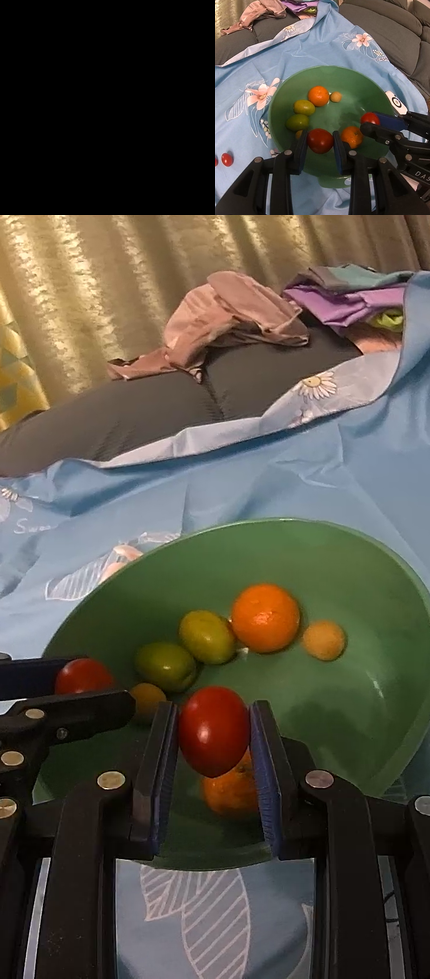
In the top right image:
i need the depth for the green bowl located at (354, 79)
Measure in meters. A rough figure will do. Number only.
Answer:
0.21
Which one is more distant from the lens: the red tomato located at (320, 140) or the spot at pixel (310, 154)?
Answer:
spot at pixel (310, 154)
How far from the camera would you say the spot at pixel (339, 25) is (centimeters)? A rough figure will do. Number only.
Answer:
46
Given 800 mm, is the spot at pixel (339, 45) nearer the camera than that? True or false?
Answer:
True.
